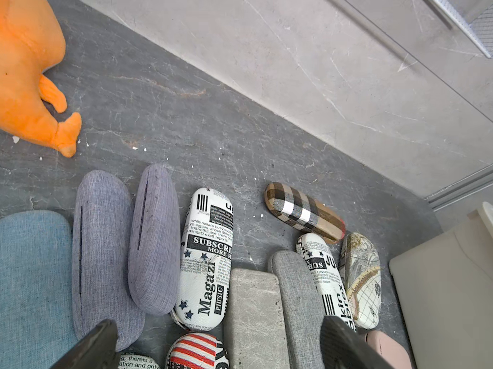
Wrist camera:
**Question:** Please say distance from gripper finger tip until the flag-print case near [198, 366]. Measure in mm.
**Answer:** 147 mm

